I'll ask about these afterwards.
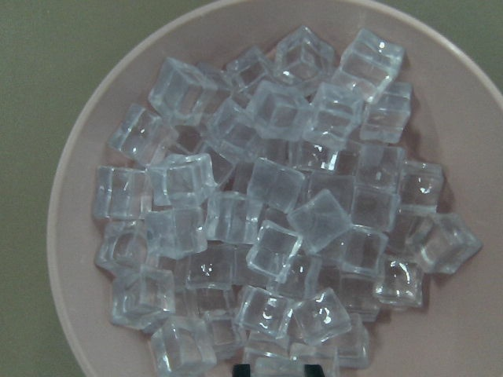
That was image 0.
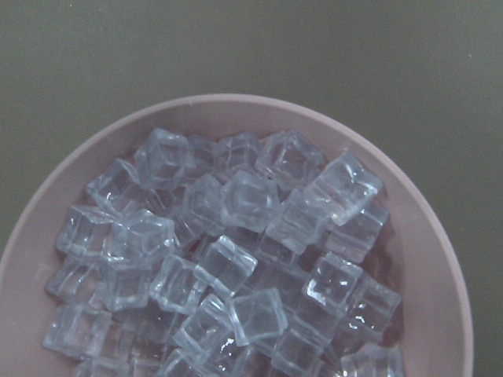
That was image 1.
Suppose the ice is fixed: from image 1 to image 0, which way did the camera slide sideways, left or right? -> right
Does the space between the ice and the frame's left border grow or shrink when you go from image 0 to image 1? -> grow
